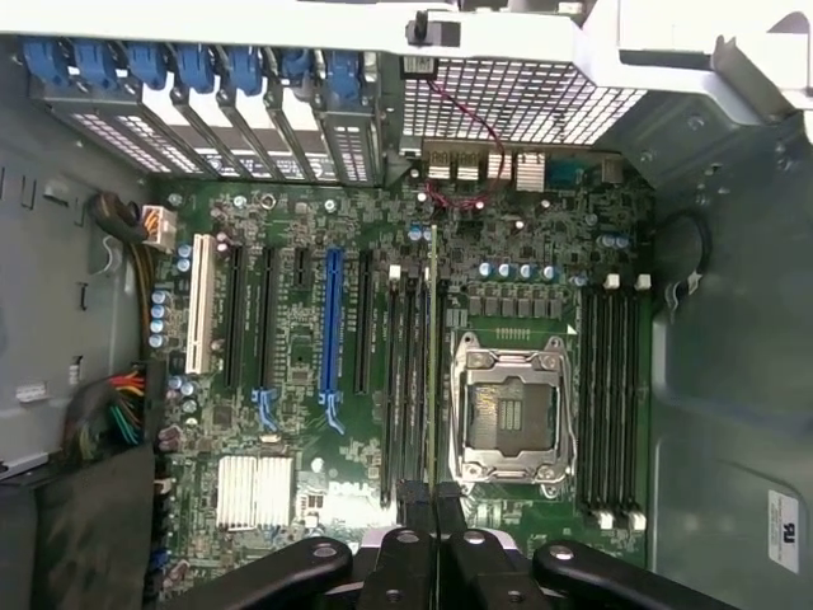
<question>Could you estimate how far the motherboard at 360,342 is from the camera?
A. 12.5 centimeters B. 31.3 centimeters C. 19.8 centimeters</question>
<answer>B. 31.3 centimeters</answer>
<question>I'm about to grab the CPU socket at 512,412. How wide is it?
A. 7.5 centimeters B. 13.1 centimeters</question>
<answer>A. 7.5 centimeters</answer>
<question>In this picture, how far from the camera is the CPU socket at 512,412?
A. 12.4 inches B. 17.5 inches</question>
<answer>A. 12.4 inches</answer>
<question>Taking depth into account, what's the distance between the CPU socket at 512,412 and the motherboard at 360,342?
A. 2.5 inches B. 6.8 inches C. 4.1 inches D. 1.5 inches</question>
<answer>C. 4.1 inches</answer>
